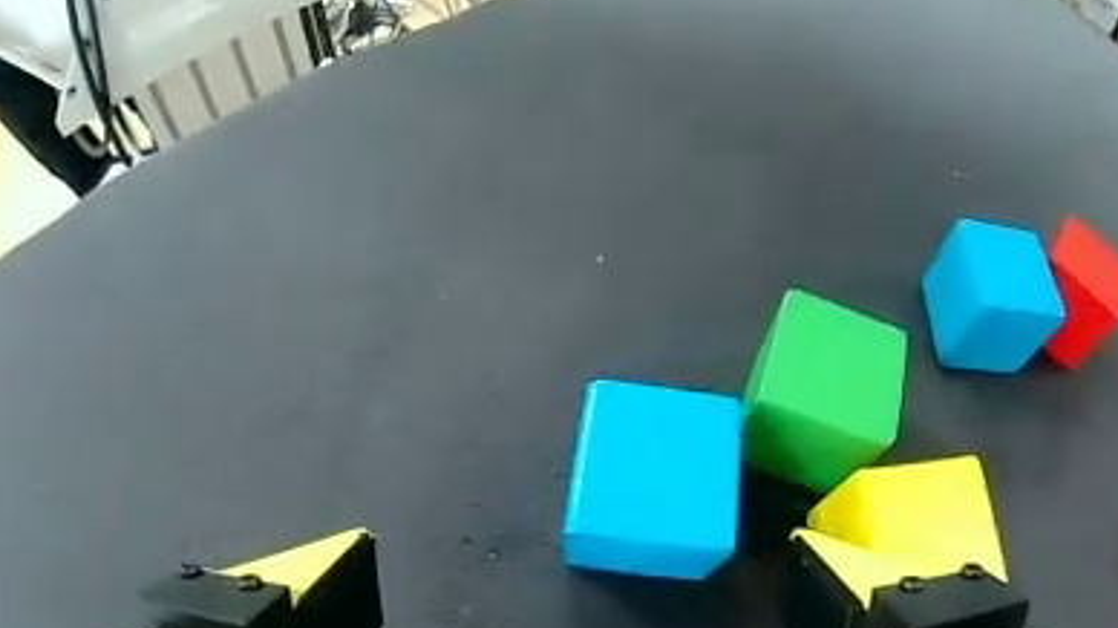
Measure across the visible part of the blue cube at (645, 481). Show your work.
Real size ≈ 3.1 cm
Edge pixels: (571, 472), (740, 493)
Size in the image = √((740 − 571)² + (493 − 472)²) = 170 px
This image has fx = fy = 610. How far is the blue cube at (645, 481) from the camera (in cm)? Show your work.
Depth = focal length × real size ÷ size in the image = 610 × 3.1 ÷ 170 = 11.1 cm
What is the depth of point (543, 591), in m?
0.12
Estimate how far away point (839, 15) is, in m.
0.27
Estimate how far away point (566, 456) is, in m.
0.14
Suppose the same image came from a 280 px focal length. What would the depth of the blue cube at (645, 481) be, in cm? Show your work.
Depth = focal length × real size ÷ size in the image = 280 × 3.1 ÷ 170 = 5.1 cm
